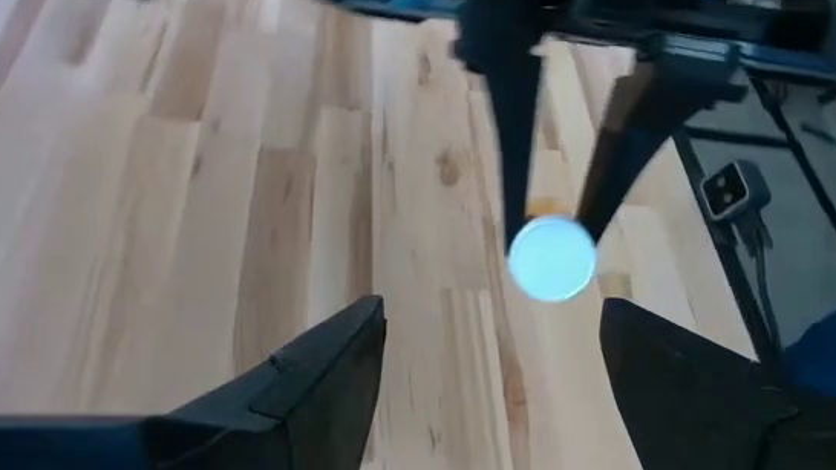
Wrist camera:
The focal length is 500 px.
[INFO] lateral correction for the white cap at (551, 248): Right.
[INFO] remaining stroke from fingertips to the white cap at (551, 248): 1.7 in.
